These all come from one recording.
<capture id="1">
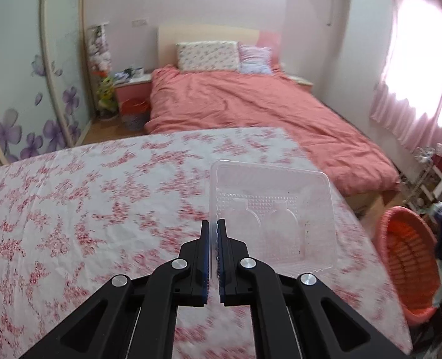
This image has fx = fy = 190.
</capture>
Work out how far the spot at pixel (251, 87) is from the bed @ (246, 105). 0.444 m
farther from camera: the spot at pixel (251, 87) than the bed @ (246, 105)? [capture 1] Yes
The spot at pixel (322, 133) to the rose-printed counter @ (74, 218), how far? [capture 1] 1.248 m
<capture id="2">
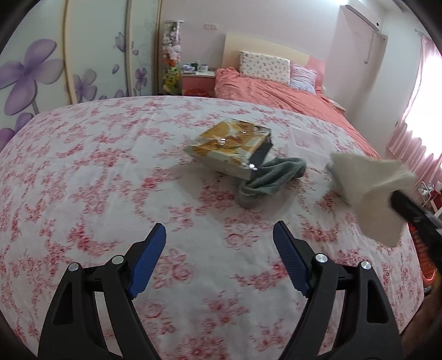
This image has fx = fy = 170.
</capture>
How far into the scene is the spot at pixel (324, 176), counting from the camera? 0.246 m
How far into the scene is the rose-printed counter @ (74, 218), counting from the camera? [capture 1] 0.226 m
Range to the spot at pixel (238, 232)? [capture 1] 0.144 m
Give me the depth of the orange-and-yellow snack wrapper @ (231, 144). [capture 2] 0.213 m
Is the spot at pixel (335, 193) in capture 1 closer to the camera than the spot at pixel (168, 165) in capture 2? No
